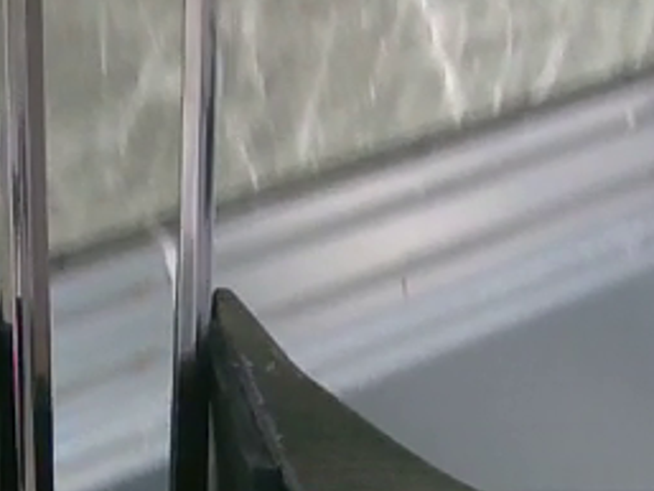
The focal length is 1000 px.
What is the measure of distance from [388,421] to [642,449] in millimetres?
168

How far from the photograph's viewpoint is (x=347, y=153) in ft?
1.279

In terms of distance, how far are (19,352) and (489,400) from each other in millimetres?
373

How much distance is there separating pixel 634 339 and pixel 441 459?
0.115 meters

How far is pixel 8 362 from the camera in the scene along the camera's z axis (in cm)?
12.5

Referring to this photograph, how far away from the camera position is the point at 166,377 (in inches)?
15.04

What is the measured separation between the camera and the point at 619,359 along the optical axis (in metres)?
0.514

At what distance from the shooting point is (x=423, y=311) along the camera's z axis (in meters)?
0.438

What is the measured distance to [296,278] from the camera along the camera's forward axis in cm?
39.8

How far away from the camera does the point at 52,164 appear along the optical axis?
328mm

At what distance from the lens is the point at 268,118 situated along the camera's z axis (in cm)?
36.6

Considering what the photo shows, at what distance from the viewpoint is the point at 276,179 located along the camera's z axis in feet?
1.236

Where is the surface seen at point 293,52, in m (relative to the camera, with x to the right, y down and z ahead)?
(-0.013, -0.070, 0.361)

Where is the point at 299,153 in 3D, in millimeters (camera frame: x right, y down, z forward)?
(-11, -35, 378)

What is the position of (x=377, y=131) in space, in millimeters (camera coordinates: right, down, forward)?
(18, -45, 393)

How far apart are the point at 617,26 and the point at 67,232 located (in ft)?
0.812
